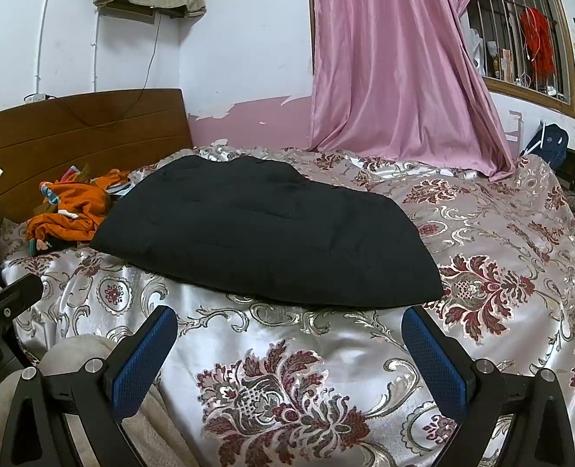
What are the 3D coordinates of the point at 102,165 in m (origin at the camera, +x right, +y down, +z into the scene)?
(-0.892, -0.325, 1.032)

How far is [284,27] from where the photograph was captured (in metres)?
1.227

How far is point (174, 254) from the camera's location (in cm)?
34.8

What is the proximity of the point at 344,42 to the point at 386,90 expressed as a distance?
13.48 inches

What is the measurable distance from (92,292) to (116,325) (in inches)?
4.04

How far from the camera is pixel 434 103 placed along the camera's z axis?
3.506 ft

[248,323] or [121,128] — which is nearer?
[248,323]

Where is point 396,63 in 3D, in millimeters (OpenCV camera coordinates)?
(561, -879, 1094)

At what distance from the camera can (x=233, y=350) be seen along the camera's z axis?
11.10 inches

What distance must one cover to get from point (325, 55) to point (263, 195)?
1.120 m

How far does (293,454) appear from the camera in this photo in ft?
0.583

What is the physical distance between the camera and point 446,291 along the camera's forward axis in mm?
307

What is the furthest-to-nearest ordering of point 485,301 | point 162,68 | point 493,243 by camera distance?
point 162,68 > point 493,243 > point 485,301

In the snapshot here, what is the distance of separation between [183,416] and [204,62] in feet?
6.084

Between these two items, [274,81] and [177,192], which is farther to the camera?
[274,81]

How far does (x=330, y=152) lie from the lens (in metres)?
1.334

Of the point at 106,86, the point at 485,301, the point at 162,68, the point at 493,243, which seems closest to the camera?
the point at 485,301

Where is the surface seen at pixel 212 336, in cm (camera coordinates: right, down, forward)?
(-9.1, 12.6, 29.9)

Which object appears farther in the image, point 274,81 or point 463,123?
point 274,81

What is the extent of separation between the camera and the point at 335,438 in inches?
7.26

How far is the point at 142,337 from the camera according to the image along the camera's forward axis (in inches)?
3.34

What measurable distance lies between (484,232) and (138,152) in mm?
1516

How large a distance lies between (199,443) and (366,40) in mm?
1547
